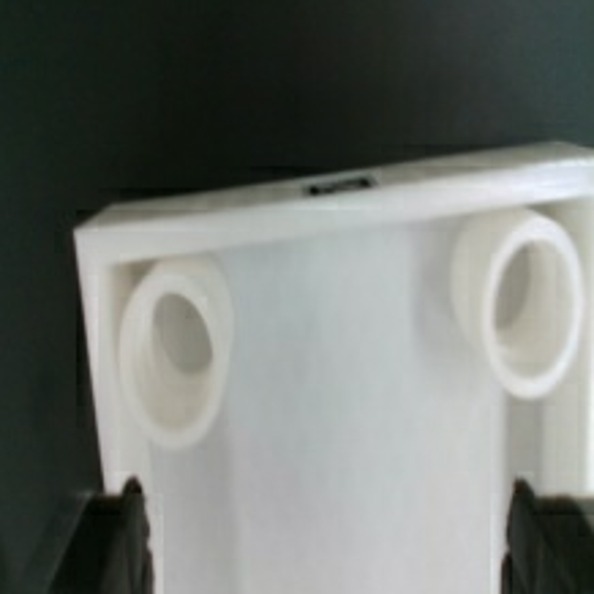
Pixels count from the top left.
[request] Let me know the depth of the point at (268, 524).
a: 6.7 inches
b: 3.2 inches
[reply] a
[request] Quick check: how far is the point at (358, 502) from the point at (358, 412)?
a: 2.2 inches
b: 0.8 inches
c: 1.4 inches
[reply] b
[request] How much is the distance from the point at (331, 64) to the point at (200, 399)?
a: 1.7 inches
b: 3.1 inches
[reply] b
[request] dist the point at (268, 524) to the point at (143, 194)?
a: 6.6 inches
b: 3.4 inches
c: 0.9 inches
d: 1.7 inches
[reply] b
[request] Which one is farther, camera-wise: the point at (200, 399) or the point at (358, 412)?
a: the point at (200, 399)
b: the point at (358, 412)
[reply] b
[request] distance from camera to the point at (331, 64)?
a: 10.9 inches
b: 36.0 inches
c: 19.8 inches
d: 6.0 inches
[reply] d
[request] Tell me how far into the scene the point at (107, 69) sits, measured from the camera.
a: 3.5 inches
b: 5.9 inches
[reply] b
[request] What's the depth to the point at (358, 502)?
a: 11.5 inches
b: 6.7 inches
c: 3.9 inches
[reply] b
